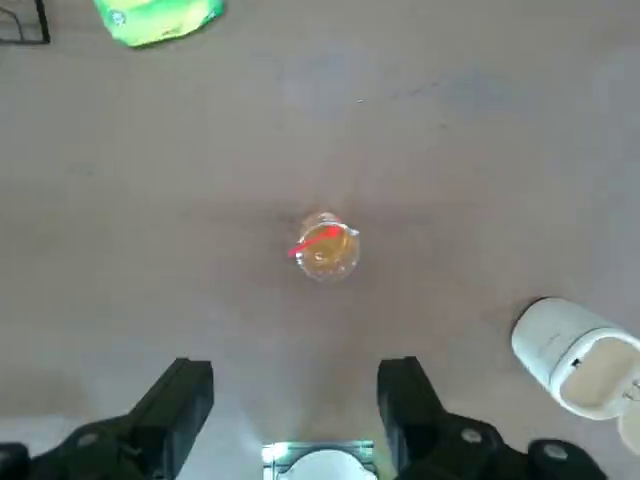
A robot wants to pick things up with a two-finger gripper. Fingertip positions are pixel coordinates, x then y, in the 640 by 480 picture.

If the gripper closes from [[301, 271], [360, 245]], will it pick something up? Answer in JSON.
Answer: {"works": true}

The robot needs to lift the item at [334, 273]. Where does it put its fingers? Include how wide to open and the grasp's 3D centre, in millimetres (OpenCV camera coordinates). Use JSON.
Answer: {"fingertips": [[294, 258], [358, 249]], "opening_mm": 87, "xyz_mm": [5, 14, 520]}

